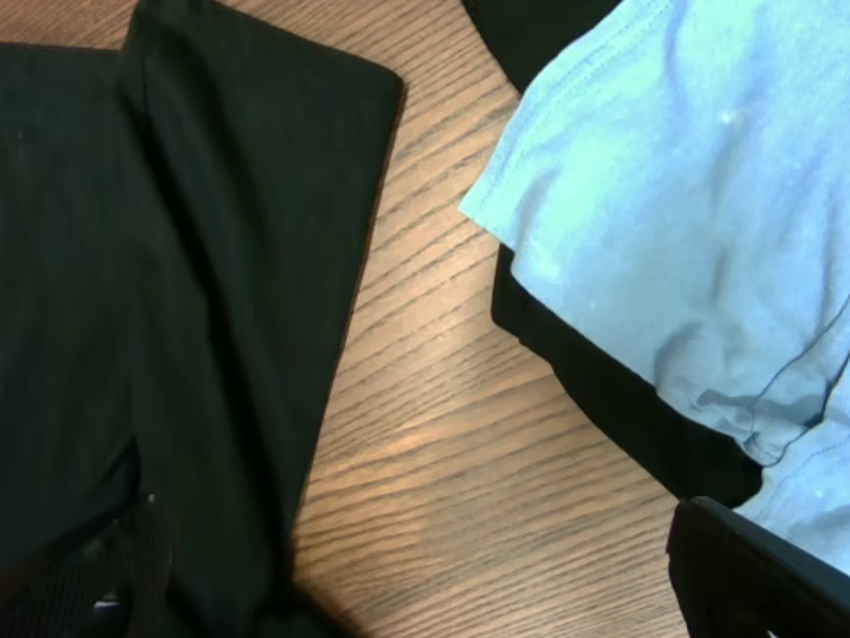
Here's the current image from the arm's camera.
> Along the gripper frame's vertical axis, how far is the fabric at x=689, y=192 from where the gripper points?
Up 2.5 cm
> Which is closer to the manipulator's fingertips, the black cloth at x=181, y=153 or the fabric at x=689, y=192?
The fabric
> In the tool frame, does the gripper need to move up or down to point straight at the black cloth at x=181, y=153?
Up
